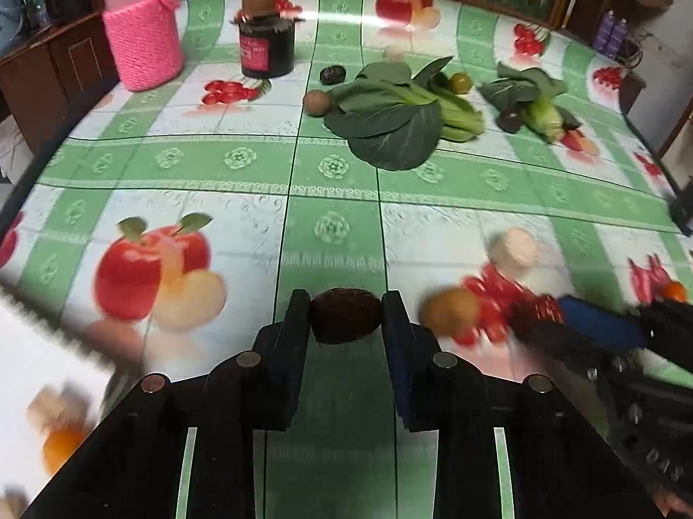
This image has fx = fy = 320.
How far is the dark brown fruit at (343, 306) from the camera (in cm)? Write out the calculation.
Real span ≈ 2.1 cm
Endpoints: (339, 287), (352, 341)
Apparent span = √((352 − 339)² + (341 − 287)²) = 56 px
Distance = focal length × real span ÷ apparent span = 320 × 2.1 ÷ 56 = 12.0 cm
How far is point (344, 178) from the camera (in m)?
0.21
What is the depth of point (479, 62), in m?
0.38
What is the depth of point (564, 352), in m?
0.11
